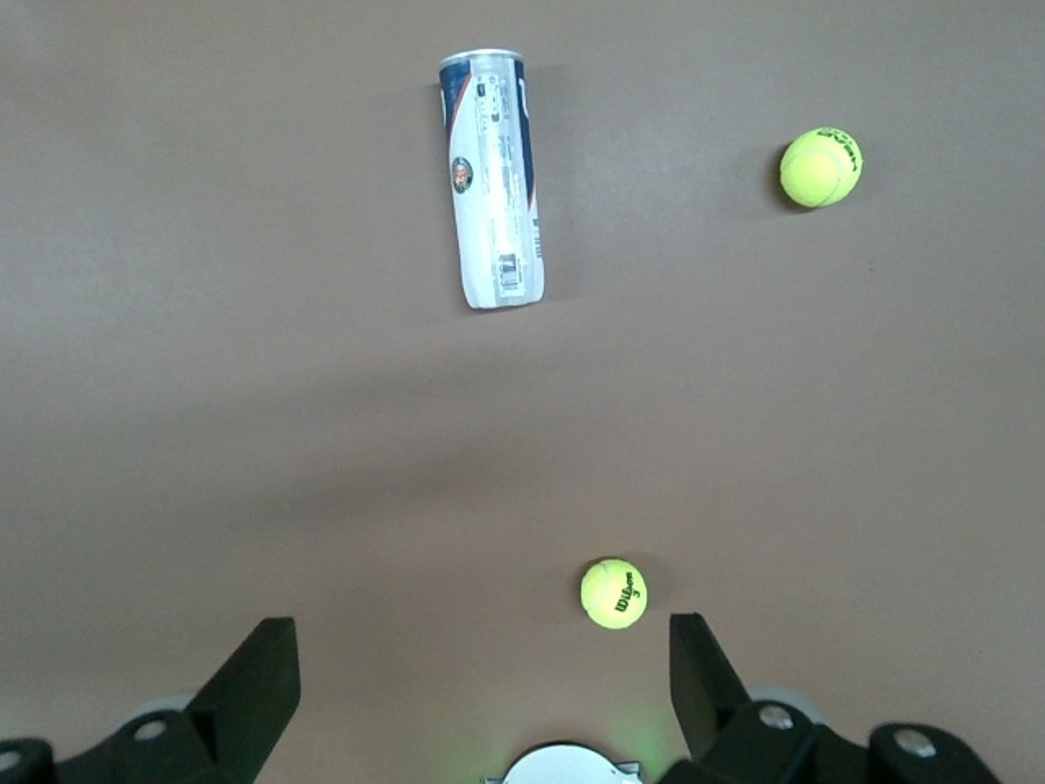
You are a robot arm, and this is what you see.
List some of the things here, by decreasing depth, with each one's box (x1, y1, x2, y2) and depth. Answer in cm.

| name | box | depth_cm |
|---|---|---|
| yellow tennis ball | [581, 559, 648, 629] | 63.1 |
| yellow tennis ball | [780, 127, 862, 207] | 54.3 |

